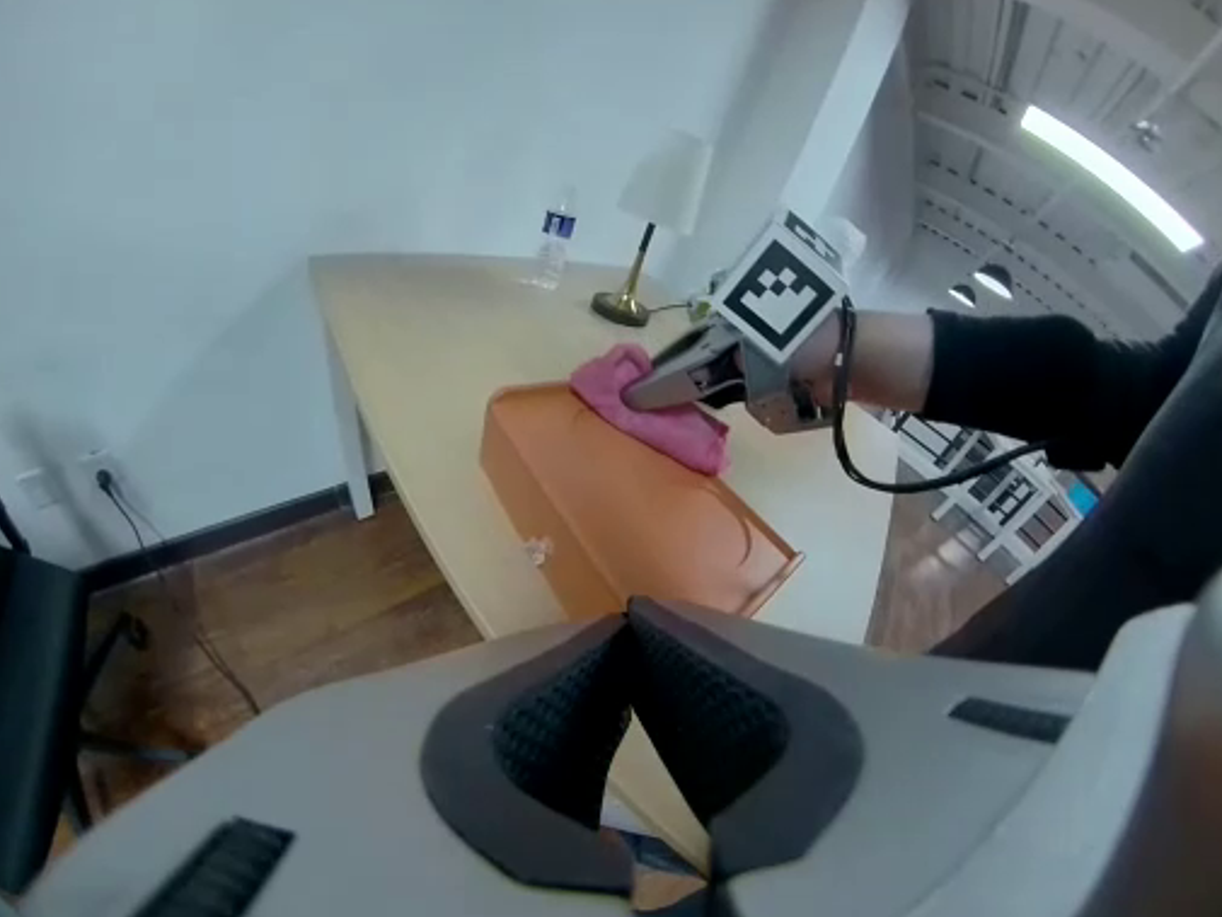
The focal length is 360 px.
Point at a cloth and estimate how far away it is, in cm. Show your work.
Pixel: (666, 419)
Endpoints: (593, 358), (718, 476)
Apparent size = sqrt((718 - 593)^2 + (476 - 358)^2) = 172 px
Real size: about 15.1 cm
Distance = focal length * real size / apparent size = 360 * 15.1 / 172 = 31.6 cm
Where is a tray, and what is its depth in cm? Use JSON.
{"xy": [632, 511], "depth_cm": 24.2}
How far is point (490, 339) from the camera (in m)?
0.502
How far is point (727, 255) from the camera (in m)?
1.366
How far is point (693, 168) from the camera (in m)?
0.569
